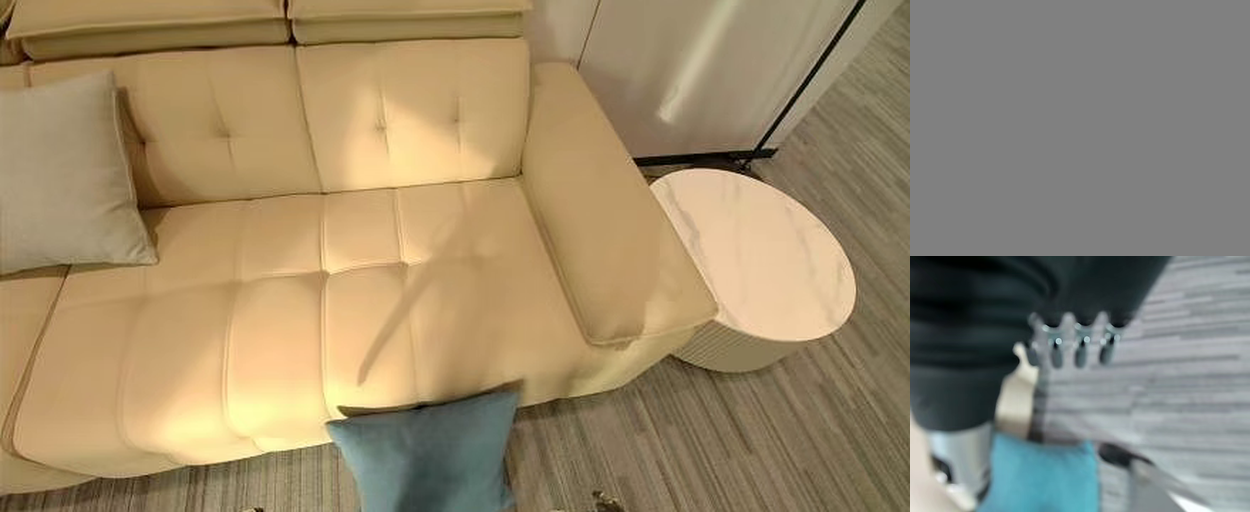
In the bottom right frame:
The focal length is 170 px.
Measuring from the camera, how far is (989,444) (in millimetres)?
99

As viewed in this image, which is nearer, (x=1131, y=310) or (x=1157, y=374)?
(x=1131, y=310)

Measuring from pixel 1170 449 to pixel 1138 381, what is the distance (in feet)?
0.862

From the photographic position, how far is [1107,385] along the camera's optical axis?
26.64 inches

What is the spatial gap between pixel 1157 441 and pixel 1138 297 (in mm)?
627

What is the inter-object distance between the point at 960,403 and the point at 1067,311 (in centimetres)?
7.3

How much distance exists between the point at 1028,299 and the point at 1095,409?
0.627 m

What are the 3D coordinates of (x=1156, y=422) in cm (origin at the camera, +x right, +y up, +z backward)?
(30.8, -11.1, -61.5)

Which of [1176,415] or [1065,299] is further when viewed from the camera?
[1176,415]

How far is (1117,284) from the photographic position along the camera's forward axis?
0.077 metres

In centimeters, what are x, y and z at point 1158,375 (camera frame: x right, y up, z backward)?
(32.8, 6.4, -63.9)

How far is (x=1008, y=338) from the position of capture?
0.228 feet

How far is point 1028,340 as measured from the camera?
76 mm

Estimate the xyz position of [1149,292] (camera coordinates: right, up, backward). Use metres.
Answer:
(0.039, 0.050, -0.085)

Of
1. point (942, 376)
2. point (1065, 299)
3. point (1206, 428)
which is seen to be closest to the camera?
point (942, 376)

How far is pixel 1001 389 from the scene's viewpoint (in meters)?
0.082

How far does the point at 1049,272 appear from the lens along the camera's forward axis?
0.215ft

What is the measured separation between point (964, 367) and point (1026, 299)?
0.035 metres

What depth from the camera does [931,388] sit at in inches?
2.59

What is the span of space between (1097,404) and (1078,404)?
7.9 centimetres

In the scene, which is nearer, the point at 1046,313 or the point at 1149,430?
the point at 1046,313

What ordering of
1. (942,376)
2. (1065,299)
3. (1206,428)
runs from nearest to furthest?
(942,376)
(1065,299)
(1206,428)

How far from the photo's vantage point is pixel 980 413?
81 millimetres
